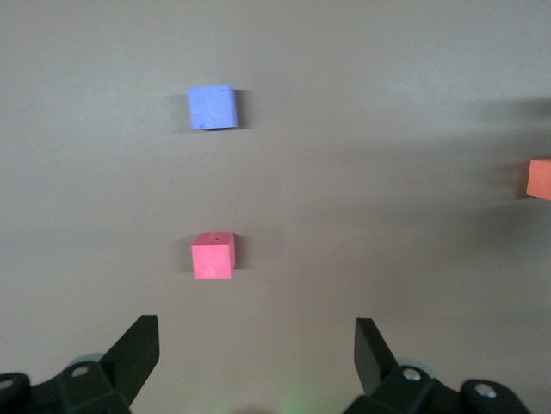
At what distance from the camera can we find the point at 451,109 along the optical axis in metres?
0.541

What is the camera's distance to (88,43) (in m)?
0.508

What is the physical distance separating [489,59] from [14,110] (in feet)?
2.497

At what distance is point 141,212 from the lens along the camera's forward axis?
57.4 cm

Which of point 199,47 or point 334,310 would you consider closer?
point 199,47

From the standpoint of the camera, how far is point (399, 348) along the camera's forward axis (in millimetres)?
649

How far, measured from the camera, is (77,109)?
530mm

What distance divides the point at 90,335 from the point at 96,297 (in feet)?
0.280

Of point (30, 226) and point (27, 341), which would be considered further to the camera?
point (27, 341)

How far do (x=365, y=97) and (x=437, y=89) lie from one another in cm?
11.7

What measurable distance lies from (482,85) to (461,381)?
56.6cm

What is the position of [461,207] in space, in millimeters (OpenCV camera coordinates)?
(322, -6, 582)

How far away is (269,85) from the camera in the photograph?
528 millimetres

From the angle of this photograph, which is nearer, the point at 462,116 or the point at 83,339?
the point at 462,116

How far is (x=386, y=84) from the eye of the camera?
0.530 meters

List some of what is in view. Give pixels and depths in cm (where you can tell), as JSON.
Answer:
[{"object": "purple cube", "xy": [213, 107], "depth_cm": 48.1}, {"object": "orange block", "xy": [540, 178]}, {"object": "red-pink cube", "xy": [213, 255], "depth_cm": 53.3}]

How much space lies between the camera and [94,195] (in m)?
0.565

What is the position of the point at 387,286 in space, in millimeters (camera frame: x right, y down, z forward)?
(203, 141, 616)
